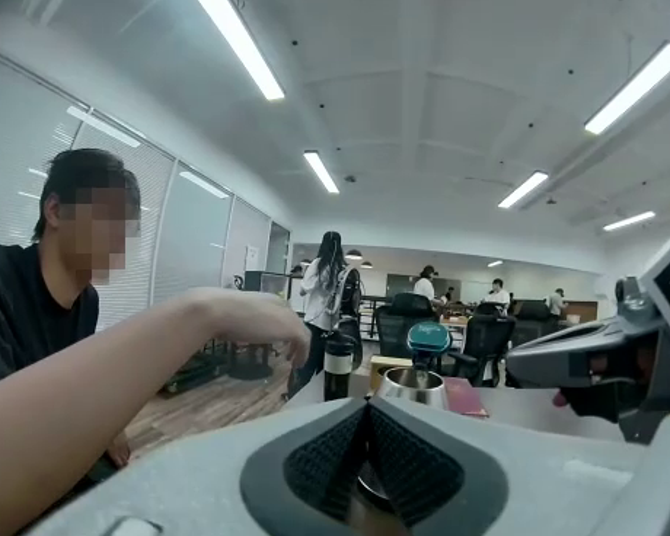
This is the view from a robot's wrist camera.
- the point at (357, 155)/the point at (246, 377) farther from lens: the point at (357, 155)
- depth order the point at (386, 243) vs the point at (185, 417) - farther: the point at (386, 243)
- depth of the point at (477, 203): 4.2 meters
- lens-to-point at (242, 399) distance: 1.8 meters
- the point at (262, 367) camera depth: 2.6 meters
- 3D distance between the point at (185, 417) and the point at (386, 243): 4.3 meters
